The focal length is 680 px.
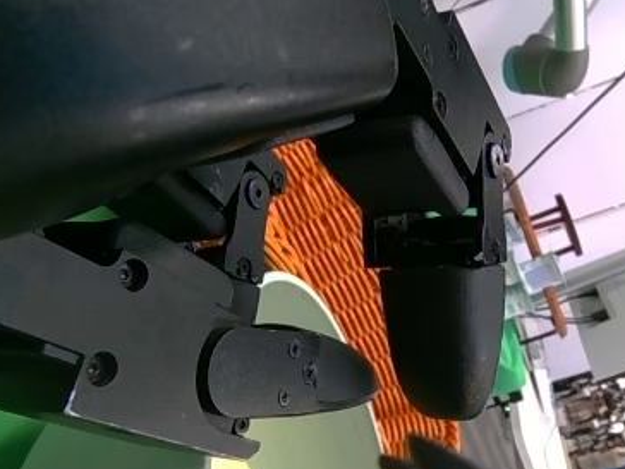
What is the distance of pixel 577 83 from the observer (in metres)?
1.45

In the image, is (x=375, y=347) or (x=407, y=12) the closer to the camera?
(x=407, y=12)

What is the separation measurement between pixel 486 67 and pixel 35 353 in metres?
1.90

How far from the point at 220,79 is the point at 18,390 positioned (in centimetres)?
5.0

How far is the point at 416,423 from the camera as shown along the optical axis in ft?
1.65

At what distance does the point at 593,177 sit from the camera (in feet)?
6.39

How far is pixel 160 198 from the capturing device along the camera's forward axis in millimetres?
127

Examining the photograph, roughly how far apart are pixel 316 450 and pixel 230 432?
0.670 feet

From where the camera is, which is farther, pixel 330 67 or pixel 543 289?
pixel 543 289

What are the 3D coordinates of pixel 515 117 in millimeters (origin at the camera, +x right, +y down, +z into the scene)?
(585, -336, 1891)

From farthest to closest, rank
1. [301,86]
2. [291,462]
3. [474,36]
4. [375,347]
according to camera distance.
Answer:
[474,36]
[375,347]
[291,462]
[301,86]

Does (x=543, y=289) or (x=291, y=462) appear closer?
(x=291, y=462)

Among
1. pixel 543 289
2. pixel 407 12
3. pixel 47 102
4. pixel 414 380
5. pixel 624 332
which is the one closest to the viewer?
pixel 47 102

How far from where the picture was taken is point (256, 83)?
2.88 inches

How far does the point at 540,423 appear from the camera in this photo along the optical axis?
4.497ft

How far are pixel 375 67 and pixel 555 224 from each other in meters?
1.20

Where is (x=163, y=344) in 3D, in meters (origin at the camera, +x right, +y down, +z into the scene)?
(-0.021, 0.016, 0.101)

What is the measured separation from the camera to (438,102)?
0.11 meters

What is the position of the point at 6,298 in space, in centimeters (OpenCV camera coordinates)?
(-3.4, 0.7, 8.0)

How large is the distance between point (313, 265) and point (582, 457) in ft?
16.14

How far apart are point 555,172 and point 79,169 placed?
6.720 ft

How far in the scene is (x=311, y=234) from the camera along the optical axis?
48.0cm

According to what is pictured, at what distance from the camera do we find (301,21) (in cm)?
8.0
